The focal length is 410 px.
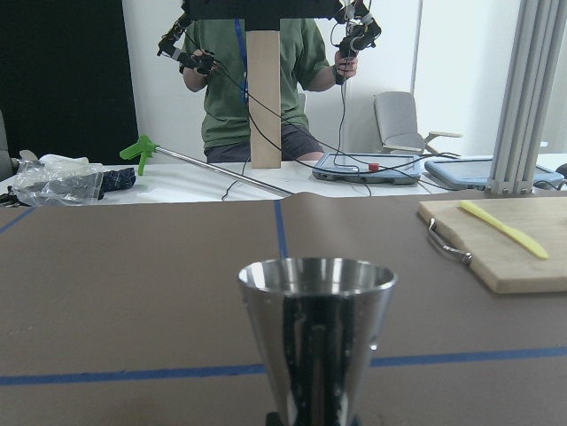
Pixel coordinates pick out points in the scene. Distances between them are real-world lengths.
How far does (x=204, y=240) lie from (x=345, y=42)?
0.995 metres

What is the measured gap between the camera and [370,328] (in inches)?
6.82

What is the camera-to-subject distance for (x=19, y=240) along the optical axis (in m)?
0.559

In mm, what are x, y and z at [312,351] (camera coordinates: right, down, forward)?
(12, 56, 170)

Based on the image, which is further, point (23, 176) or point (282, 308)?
point (23, 176)

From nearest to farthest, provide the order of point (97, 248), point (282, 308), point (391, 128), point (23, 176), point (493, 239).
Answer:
point (282, 308) < point (493, 239) < point (97, 248) < point (23, 176) < point (391, 128)

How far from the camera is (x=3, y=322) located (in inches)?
15.13

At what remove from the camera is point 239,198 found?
102.2 centimetres

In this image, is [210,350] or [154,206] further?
[154,206]

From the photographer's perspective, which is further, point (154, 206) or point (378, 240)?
point (154, 206)

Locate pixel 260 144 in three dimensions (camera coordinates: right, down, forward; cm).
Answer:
(-7.3, -21.6, 125.5)

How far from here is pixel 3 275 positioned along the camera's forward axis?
468mm

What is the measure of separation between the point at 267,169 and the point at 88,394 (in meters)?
1.002

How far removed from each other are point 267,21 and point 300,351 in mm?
1141

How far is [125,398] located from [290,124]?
4.494ft

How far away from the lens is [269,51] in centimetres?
117.5

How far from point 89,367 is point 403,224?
431 mm

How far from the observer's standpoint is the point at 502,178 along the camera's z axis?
2.216 ft

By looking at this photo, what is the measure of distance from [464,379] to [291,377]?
194 millimetres

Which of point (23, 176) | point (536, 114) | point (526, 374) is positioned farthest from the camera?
point (23, 176)

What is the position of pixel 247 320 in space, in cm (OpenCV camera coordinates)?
(-3.4, 9.8, 38.3)

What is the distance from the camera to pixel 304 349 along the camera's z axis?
0.171 m

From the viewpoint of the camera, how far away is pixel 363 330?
17.1 cm
